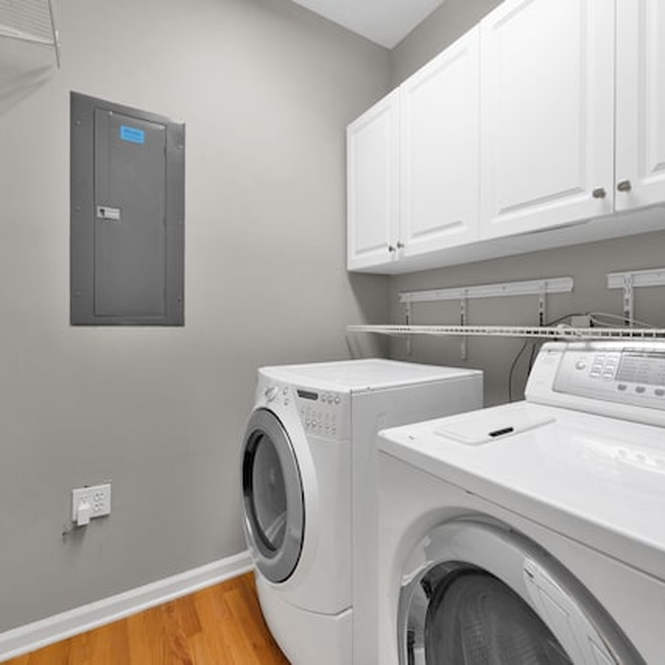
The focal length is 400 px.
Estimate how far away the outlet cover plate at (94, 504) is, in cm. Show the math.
Endpoints: (88, 486), (88, 524)
Actual span ≈ 15.0 cm
Span in the image = 524 − 486 = 38 px
Depth = focal length × actual span ÷ span in the image = 400 × 15.0 ÷ 38 = 157.9 cm
